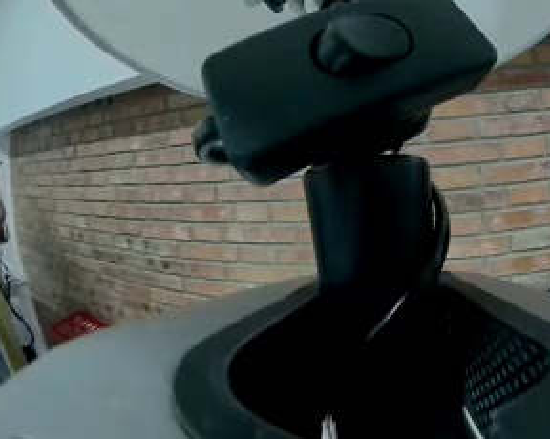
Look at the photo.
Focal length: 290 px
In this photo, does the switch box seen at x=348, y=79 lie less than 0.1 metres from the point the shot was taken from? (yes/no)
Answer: yes
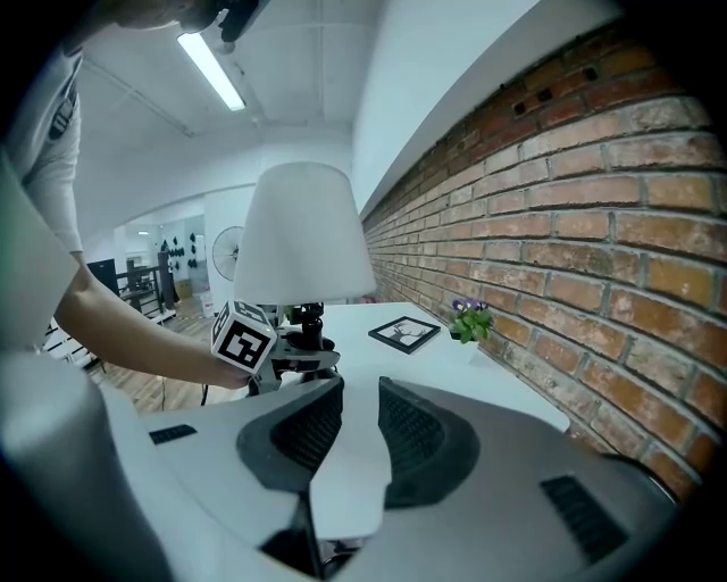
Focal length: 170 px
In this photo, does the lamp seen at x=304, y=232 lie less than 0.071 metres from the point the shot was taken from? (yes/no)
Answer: no
